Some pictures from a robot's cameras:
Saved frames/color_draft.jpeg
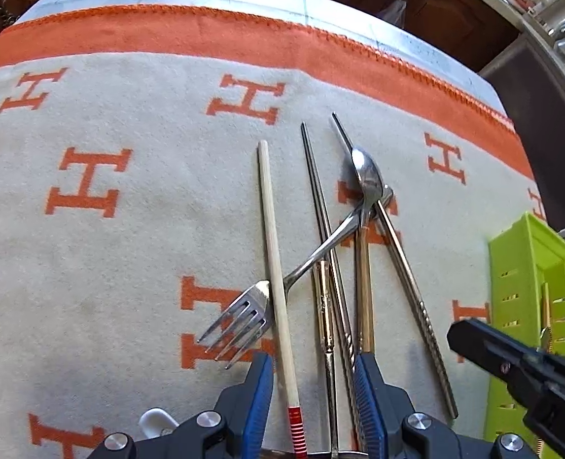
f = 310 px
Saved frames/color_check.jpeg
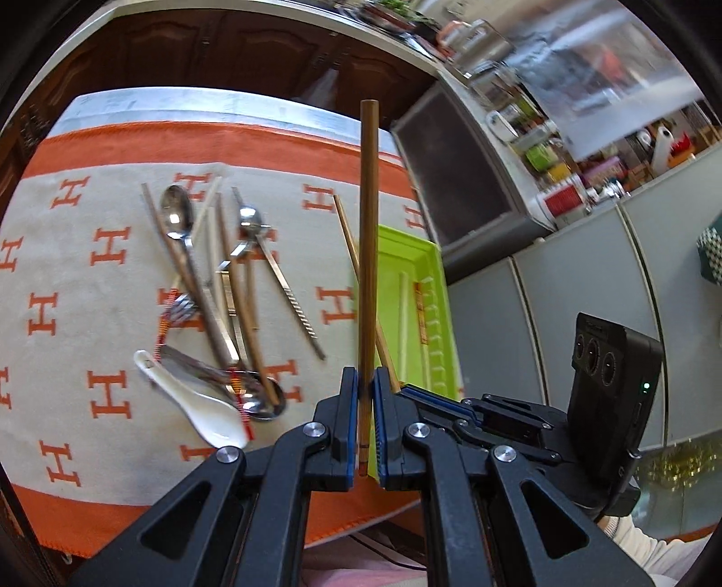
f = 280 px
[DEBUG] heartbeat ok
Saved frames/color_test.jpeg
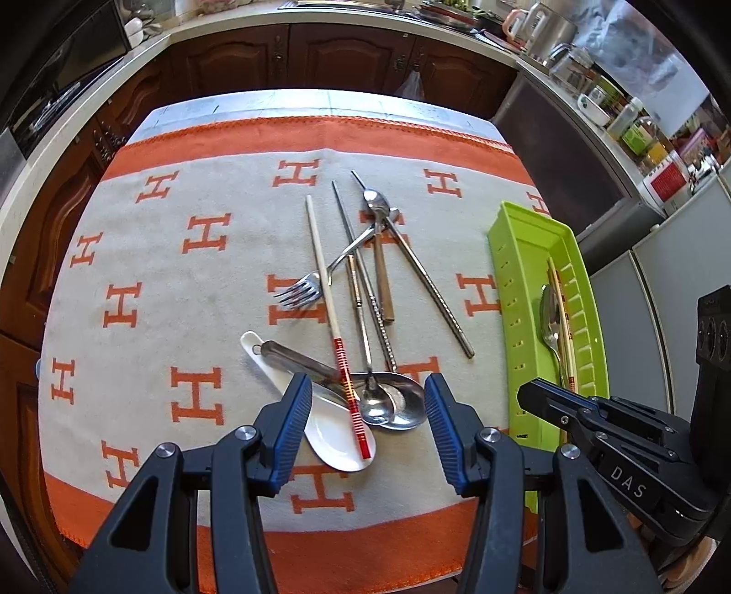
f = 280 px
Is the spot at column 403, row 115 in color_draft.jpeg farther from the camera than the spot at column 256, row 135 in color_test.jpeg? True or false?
False
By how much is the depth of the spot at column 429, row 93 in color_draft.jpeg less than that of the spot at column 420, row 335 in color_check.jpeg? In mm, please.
82 millimetres
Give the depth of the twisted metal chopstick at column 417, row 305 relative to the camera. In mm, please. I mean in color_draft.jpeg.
~173 millimetres
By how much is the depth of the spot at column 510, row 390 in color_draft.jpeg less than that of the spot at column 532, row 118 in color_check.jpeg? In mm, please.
565 millimetres
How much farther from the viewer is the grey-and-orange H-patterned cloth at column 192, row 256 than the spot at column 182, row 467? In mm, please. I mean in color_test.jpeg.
~155 millimetres
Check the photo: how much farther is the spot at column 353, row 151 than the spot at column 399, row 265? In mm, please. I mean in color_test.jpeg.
~49 millimetres
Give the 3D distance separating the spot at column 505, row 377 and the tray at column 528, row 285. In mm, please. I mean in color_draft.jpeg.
~102 millimetres
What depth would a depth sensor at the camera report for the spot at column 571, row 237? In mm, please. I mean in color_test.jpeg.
~265 millimetres
